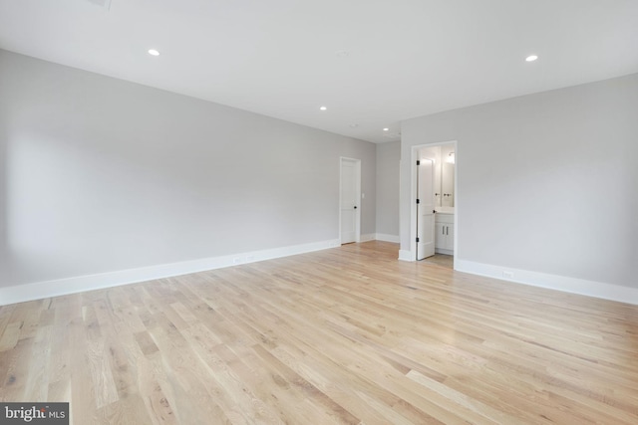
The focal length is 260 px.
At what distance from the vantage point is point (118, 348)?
6.95 ft

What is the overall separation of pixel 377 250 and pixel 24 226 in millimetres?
5766

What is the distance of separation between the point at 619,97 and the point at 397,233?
185 inches

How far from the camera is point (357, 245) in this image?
22.1ft

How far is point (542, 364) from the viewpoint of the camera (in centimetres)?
196

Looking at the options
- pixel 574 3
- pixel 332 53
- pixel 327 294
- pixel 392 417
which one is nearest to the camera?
pixel 392 417

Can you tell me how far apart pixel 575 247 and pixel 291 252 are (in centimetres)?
455

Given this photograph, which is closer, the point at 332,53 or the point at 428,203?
the point at 332,53

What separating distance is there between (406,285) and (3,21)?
5.19 metres

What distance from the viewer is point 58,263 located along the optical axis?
318 cm

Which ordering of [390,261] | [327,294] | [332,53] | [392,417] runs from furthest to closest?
[390,261]
[327,294]
[332,53]
[392,417]

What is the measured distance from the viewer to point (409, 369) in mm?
1890

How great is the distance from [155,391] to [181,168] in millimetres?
3206

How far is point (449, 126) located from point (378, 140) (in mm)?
2686

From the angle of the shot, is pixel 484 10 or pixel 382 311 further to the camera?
pixel 382 311

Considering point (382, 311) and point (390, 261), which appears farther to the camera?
point (390, 261)

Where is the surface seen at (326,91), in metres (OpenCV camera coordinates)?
(0.11, -1.78, 3.81)

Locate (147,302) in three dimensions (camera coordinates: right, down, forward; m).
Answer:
(-2.01, 1.05, 3.04)

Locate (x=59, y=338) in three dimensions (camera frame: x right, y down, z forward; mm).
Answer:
(-2247, 1096, 2254)

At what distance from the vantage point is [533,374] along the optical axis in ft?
6.06

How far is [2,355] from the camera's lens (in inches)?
78.5

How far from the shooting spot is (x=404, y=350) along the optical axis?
6.98 ft

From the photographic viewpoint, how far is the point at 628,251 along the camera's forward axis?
10.4ft
